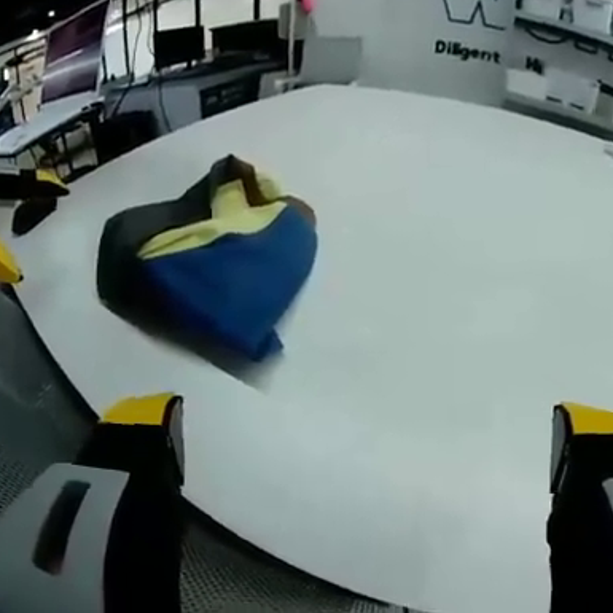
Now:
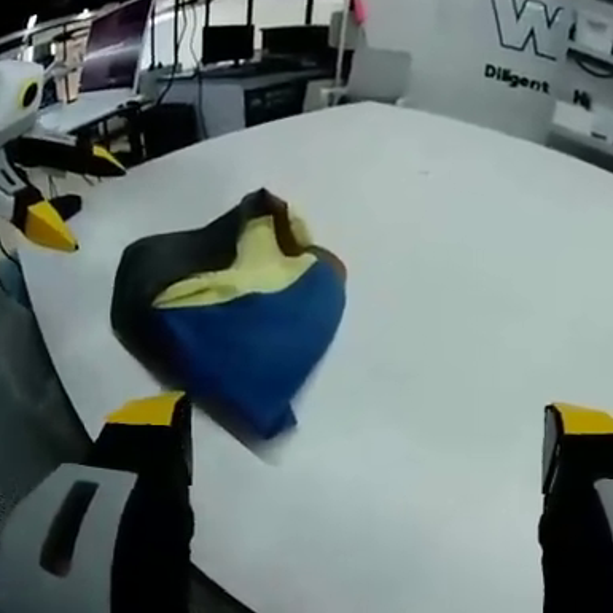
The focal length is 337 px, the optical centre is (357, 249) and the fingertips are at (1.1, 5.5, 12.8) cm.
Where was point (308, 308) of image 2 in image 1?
[284, 247]
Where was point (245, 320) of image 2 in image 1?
[228, 259]
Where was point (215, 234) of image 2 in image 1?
[189, 201]
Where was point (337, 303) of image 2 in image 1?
[310, 244]
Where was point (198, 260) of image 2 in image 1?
[177, 219]
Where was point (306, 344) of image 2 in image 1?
[285, 278]
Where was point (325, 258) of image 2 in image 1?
[295, 204]
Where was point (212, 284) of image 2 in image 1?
[193, 230]
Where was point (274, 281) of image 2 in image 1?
[251, 224]
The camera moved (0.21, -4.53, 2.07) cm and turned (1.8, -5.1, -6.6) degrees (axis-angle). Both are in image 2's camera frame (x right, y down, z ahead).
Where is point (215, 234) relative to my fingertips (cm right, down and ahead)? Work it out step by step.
In image 1: (189, 201)
Lens distortion: too large to triangulate
Estimated depth ≈ 32.8 cm
Right of the camera ≈ -14.7 cm
Down from the camera ≈ -1.5 cm
From the fingertips = (right, down, depth) - fingertips = (-14.7, -1.5, 32.8) - (1.1, 5.5, 12.8) = (-15.8, -7.0, 20.0) cm
Between the fingers? no
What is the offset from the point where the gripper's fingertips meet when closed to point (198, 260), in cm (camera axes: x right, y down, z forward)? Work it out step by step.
In image 1: (177, 219)
Lens distortion: too large to triangulate
Estimated depth ≈ 28.0 cm
Right of the camera ≈ -14.4 cm
Down from the camera ≈ 1.0 cm
From the fingertips = (right, down, depth) - fingertips = (-14.4, 1.0, 28.0) - (1.1, 5.5, 12.8) = (-15.5, -4.5, 15.2) cm
Between the fingers? no
